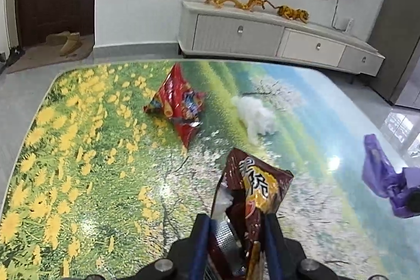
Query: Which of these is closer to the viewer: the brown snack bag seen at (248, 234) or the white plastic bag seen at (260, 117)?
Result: The brown snack bag
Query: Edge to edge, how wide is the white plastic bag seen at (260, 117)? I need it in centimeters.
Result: 3.9 centimeters
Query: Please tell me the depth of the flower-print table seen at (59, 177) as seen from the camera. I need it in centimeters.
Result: 19.6 centimeters
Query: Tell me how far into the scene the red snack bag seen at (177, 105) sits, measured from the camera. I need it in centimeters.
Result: 25.2 centimeters
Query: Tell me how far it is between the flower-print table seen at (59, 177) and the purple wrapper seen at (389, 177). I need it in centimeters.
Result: 32.5 centimeters
